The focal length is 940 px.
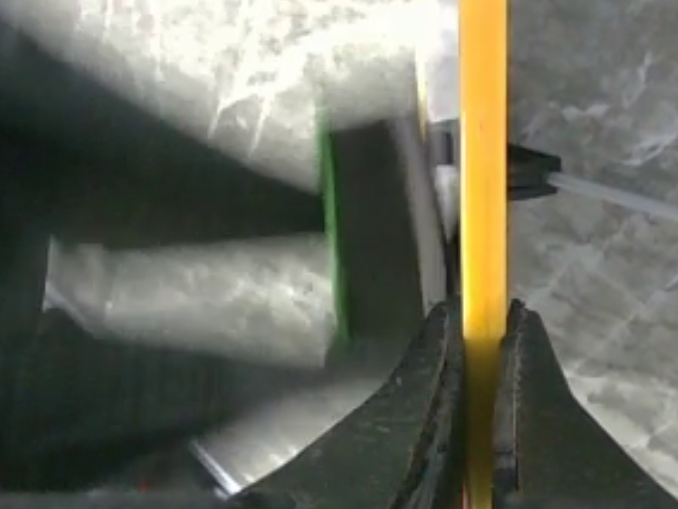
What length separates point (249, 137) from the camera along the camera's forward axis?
0.46m

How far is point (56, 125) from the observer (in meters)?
0.15

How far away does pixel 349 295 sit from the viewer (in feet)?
0.54

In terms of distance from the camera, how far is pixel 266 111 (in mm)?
439

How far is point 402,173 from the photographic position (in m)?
0.16

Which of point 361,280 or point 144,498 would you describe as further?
point 361,280

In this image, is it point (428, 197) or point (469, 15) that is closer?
point (469, 15)

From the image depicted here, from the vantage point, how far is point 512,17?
316 millimetres

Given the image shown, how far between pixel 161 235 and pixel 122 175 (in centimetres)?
1.6

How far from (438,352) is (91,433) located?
6.6 centimetres

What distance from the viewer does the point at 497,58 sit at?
0.12 m

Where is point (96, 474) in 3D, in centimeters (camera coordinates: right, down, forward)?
(-4.1, 3.8, 17.5)

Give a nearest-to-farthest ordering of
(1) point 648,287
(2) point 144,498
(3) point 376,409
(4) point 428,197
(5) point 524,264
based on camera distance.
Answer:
1. (2) point 144,498
2. (3) point 376,409
3. (4) point 428,197
4. (1) point 648,287
5. (5) point 524,264

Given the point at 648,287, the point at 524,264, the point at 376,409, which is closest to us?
the point at 376,409

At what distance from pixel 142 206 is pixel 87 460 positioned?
0.141 ft

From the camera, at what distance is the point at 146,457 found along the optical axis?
17.3cm

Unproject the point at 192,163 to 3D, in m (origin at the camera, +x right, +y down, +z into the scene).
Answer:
(-0.024, -0.015, 0.165)

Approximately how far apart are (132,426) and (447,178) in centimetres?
6.5

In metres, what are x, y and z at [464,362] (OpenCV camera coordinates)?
(0.016, 0.014, 0.120)

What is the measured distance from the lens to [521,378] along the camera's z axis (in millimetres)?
107

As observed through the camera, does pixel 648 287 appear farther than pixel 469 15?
Yes

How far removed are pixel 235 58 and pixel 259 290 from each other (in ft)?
0.38
